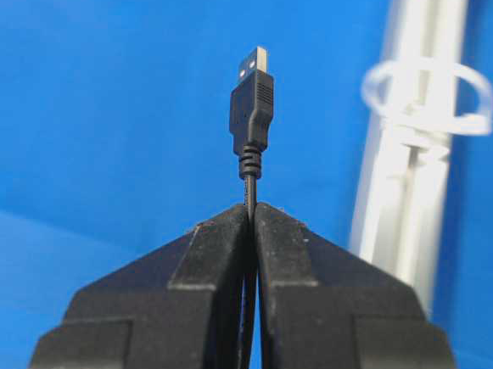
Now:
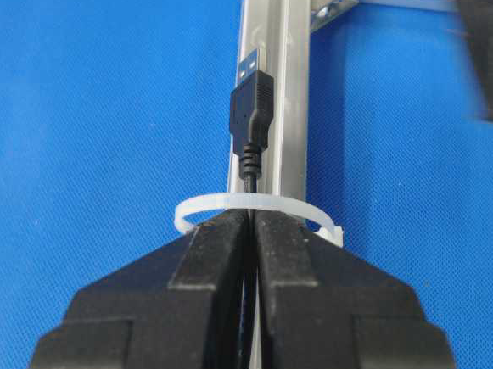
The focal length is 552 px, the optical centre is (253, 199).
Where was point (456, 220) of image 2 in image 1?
out of view
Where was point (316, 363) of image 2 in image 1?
on the gripper
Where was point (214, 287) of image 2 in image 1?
on the gripper
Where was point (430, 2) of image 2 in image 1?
out of view
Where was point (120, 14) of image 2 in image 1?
out of view
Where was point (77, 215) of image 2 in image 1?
hidden
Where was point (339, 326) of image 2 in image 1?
on the gripper
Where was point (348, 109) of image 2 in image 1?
[480, 45]
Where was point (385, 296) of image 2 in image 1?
on the gripper
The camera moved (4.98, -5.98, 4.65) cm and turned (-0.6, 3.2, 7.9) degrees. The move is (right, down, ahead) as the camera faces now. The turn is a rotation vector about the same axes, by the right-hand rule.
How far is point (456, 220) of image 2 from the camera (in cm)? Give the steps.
In image 1: out of view, so can't triangulate
Depth ~ 24.4 cm
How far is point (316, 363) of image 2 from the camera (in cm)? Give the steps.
In image 1: it moves with the camera, so can't triangulate
Depth ~ 7.3 cm
